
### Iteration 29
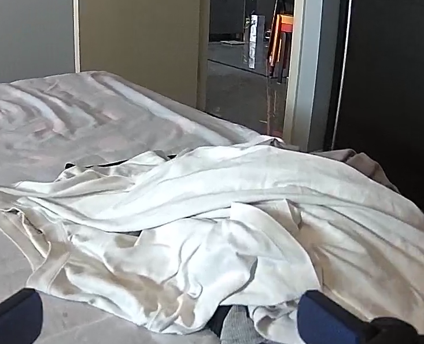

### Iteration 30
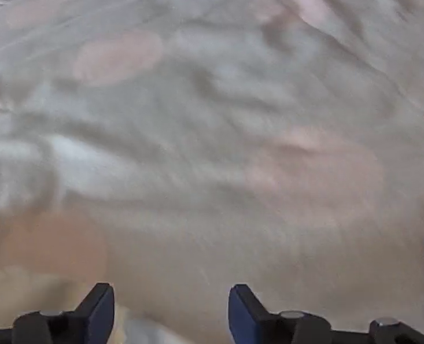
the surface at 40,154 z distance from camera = 27.7cm
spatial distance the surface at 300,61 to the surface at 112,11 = 22.1cm
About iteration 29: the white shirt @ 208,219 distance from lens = 43.6cm
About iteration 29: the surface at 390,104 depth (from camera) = 155.9cm
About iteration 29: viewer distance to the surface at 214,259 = 38.8cm
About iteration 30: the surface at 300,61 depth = 29.2cm
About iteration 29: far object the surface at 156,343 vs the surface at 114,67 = The surface at 114,67
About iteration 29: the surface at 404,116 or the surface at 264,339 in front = The surface at 264,339
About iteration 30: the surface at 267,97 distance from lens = 27.2cm
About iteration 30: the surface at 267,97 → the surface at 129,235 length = 12.4cm
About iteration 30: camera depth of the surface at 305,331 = 8.6cm
